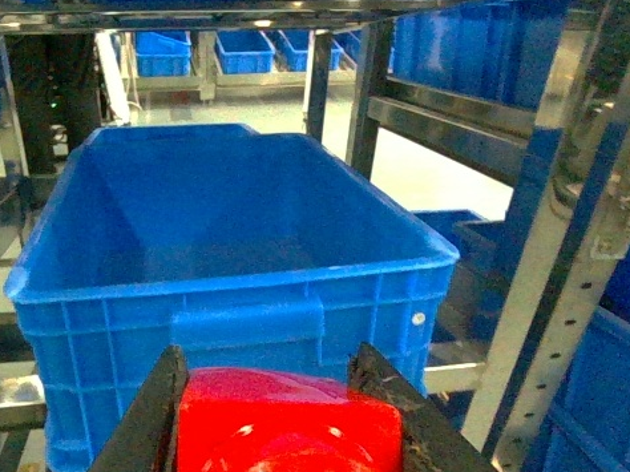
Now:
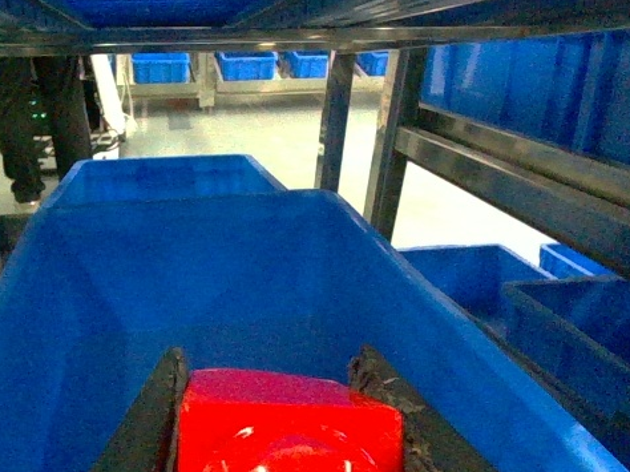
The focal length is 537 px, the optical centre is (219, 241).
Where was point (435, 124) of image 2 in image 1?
[400, 93]
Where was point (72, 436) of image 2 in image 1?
hidden
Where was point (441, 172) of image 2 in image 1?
[406, 132]
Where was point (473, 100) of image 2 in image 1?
[431, 71]
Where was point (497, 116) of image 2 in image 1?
[448, 83]
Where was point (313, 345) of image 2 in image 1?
[291, 255]
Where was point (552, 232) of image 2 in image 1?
[481, 166]
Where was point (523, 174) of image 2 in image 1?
[461, 125]
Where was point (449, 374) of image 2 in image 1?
[374, 232]
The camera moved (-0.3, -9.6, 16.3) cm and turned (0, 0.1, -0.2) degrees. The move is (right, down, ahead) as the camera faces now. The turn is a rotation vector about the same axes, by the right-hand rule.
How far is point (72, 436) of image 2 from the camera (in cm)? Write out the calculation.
In image 1: hidden, so can't triangulate
Estimated depth: about 47.9 cm
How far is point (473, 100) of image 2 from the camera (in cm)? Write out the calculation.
In image 1: (431, 71)
Lens distortion: small
Without the rotation = (431, 71) rotated by (0, -0.1, 0.2) degrees = (431, 72)
Parallax in x = 431 - 473 = -42 px
Pixels from centre = 431 - 219 = 212 px
Depth = (focal length * move right - pixels from centre * move ahead) / parallax = (537 * (-0.3) - 212 * 16.3) / (-42) = (-161.1 - 3455.6) / (-42) = -3616.7 / (-42) = 86.1 cm
